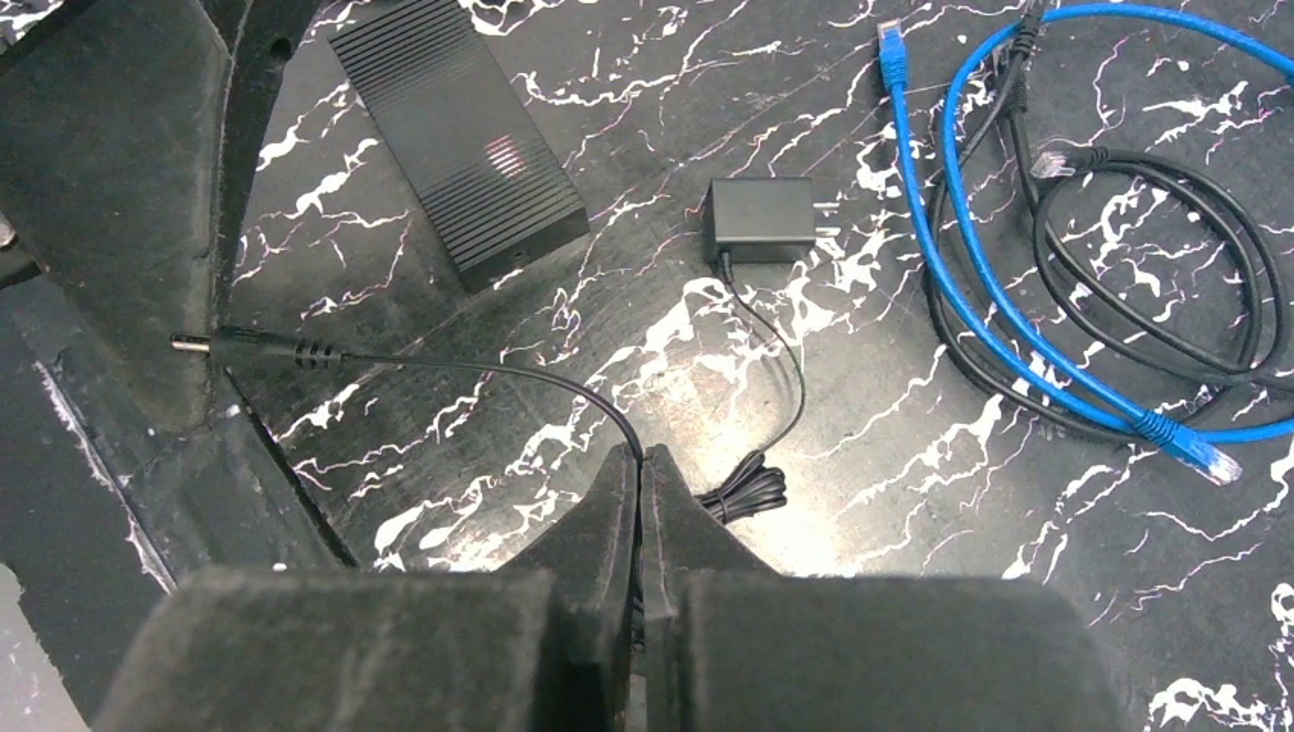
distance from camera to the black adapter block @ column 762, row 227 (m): 0.308
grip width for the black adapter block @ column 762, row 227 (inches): 2.0
